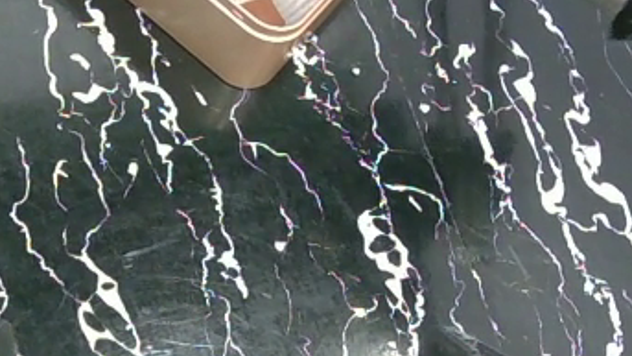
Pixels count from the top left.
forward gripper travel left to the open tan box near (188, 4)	10.4 inches.
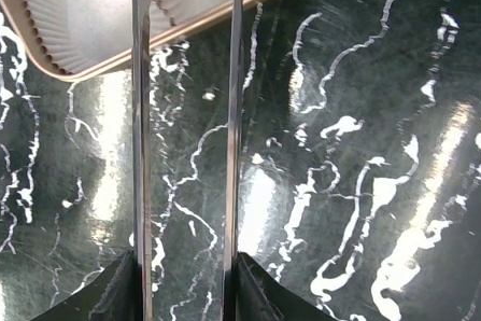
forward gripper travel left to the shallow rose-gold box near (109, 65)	4.0 inches.
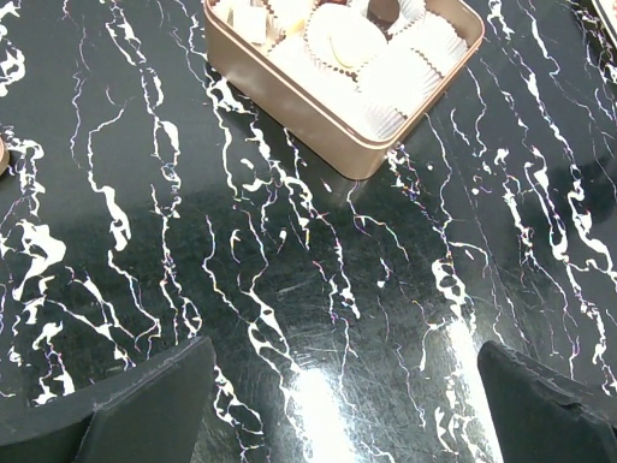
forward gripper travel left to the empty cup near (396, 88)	12.5 inches.
